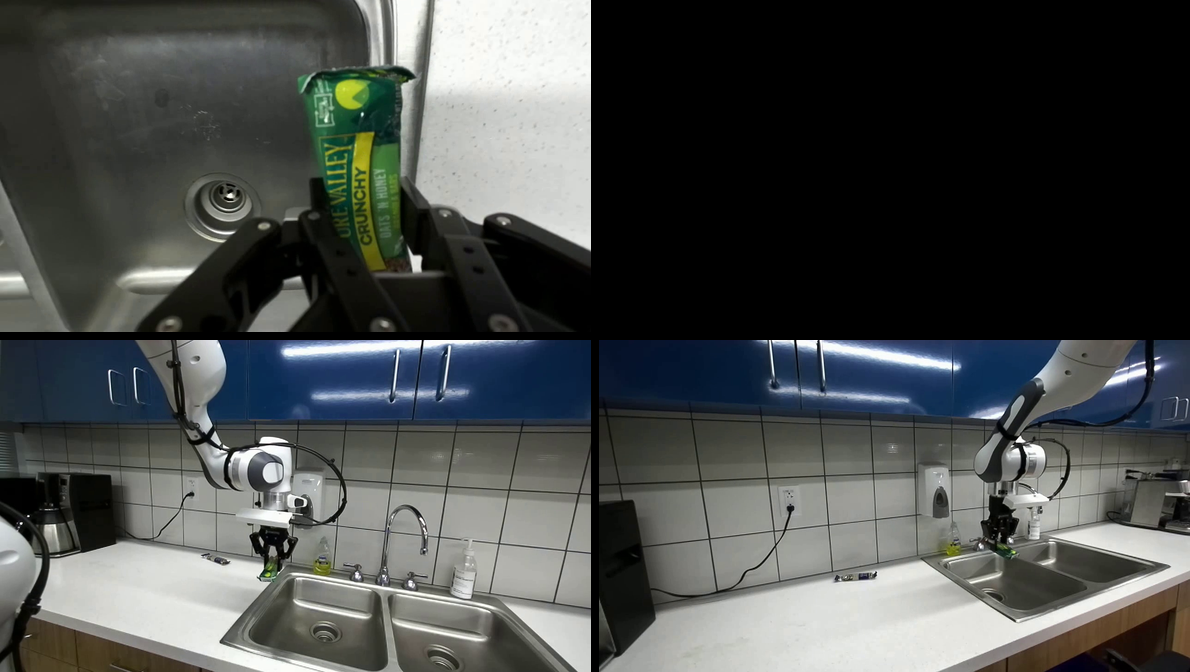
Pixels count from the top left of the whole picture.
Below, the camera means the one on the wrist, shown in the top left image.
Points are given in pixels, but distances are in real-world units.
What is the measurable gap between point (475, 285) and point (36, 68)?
0.465 meters

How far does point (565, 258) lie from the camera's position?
0.329ft

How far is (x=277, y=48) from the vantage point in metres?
0.404

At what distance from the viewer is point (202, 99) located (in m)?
0.429

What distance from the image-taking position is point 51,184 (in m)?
0.396

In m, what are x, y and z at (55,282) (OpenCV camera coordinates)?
(-0.288, 0.143, 0.400)

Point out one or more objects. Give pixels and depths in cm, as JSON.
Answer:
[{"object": "drain", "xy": [223, 206], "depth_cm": 52.4}, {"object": "packet", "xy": [358, 156], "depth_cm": 14.1}]

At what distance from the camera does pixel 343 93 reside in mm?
137

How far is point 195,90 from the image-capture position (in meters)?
0.424

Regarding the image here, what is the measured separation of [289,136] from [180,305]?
0.373 m

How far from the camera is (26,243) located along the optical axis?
365 mm

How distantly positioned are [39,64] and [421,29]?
407 millimetres

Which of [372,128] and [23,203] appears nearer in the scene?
[372,128]

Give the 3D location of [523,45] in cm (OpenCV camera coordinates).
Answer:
(19.0, -9.9, 28.5)

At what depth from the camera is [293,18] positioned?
0.387 meters

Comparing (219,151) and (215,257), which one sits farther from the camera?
(219,151)

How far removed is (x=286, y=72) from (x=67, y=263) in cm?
36.1

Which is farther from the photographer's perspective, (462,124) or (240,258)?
(462,124)
